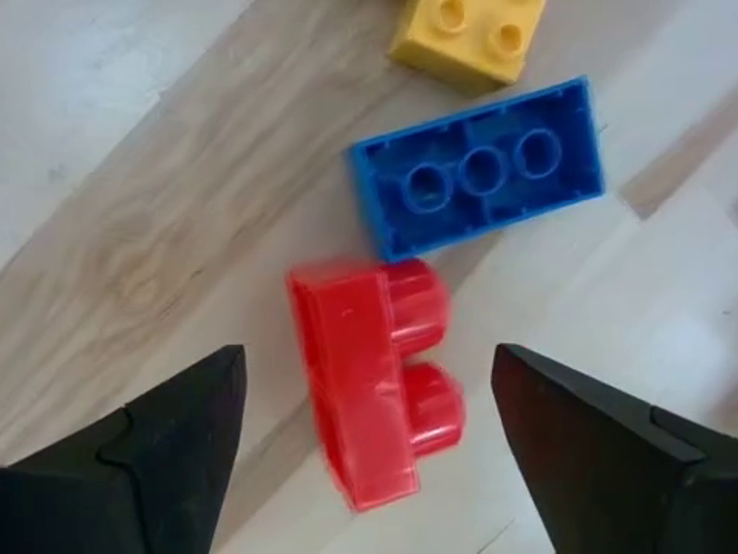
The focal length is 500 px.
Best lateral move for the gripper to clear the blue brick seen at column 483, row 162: left.
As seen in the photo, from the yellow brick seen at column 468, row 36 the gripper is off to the left.
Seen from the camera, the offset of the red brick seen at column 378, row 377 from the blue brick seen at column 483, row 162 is 2.9 cm to the left, 5.6 cm down and 0.7 cm back.
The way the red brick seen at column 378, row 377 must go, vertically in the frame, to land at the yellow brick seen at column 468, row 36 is up.
